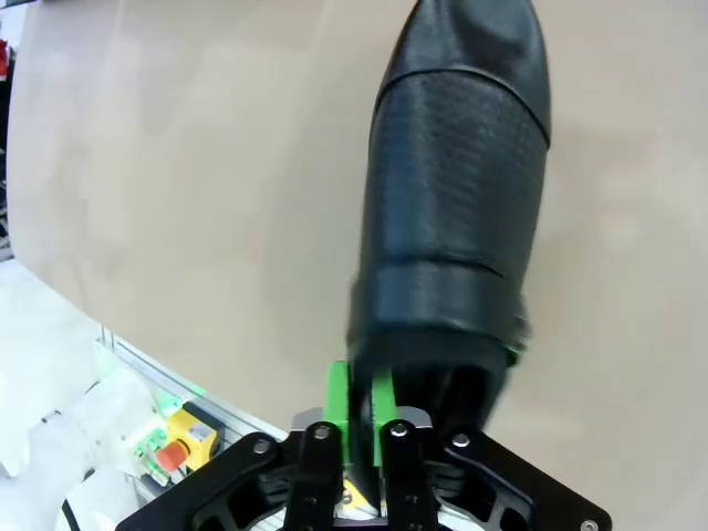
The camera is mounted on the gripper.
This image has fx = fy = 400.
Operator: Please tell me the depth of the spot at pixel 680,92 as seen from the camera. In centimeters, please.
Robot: 15.1 cm
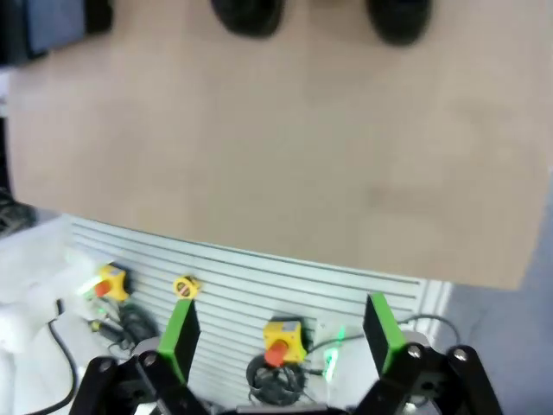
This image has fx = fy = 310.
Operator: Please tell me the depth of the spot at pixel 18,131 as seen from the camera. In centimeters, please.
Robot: 61.8 cm
